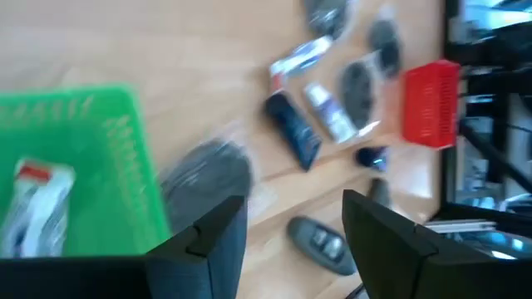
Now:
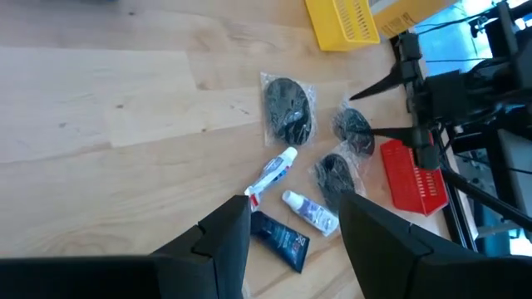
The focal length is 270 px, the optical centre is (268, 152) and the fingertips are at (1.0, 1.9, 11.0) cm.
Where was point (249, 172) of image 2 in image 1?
[279, 51]
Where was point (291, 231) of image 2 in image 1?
[307, 126]
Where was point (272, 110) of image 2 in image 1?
out of view
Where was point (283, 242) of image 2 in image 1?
[298, 134]
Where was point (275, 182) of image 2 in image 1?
[301, 68]
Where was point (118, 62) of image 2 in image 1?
out of view
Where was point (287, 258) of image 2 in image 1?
[298, 152]
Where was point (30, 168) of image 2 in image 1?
out of view
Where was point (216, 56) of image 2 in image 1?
out of view
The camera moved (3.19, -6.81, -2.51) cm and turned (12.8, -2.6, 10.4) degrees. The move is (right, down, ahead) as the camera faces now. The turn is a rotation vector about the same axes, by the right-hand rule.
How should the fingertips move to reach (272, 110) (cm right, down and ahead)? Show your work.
Match in image 1: out of view, so can't triangulate
Depth: about 35.4 cm
Right of the camera = (x - centre x) * depth / focal length = (272 - 268) * 35.4 / 270 = 0.5 cm
Down from the camera = (y - centre y) * depth / focal length = (110 - 152) * 35.4 / 270 = -5.5 cm
From the fingertips = (right, down, depth) - fingertips = (0.5, -5.5, 35.4) - (1.0, 1.9, 11.0) = (-0.5, -7.4, 24.4) cm
Between the fingers? no
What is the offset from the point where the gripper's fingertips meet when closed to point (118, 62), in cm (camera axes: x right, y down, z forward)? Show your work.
Match in image 1: out of view, so can't triangulate
Depth: about 25.6 cm
Right of the camera: about -14.4 cm
Down from the camera: about -8.6 cm
From the fingertips = (right, down, depth) - fingertips = (-14.4, -8.6, 25.6) - (1.0, 1.9, 11.0) = (-15.4, -10.5, 14.6) cm
Between the fingers? no
